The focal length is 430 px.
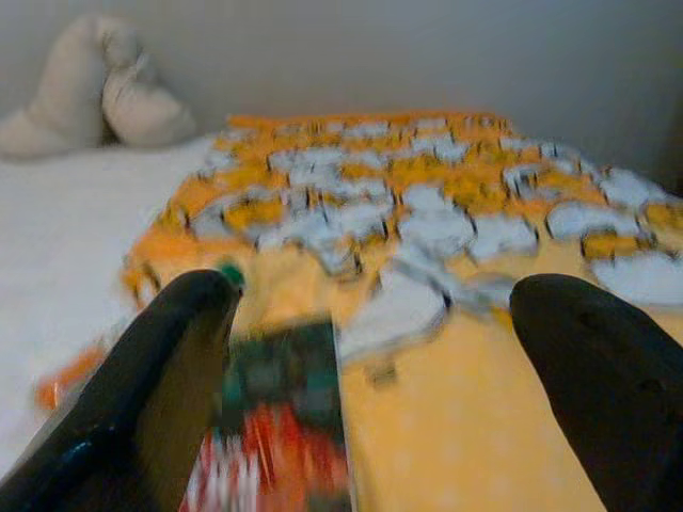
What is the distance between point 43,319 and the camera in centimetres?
44.3

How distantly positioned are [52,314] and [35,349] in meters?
0.06

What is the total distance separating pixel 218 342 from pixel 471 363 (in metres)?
0.23

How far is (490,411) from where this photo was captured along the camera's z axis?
25.9 centimetres

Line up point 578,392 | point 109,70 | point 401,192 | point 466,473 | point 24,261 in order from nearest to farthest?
point 578,392, point 466,473, point 24,261, point 401,192, point 109,70

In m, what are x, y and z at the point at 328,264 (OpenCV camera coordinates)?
(-0.014, 0.011, 0.442)

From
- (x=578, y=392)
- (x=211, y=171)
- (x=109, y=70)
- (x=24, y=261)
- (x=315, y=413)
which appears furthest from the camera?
(x=109, y=70)

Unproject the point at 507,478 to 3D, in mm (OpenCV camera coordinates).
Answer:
(88, 119, 226)

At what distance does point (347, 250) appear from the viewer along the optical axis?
1.521 ft

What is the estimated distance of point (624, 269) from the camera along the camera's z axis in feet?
1.50

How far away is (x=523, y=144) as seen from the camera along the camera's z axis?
89.2 centimetres

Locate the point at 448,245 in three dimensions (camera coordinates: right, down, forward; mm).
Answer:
(131, -9, 525)

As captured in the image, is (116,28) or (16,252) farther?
(116,28)

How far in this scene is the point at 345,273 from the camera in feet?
1.41

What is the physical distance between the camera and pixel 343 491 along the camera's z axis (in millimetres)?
234

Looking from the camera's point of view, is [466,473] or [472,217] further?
[472,217]

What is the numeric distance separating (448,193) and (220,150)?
533mm

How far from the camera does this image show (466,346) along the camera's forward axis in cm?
30.2

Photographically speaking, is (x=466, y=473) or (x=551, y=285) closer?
(x=551, y=285)

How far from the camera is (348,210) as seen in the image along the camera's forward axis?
641 millimetres

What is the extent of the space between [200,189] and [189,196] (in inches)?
1.41

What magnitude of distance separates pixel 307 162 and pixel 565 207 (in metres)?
0.48
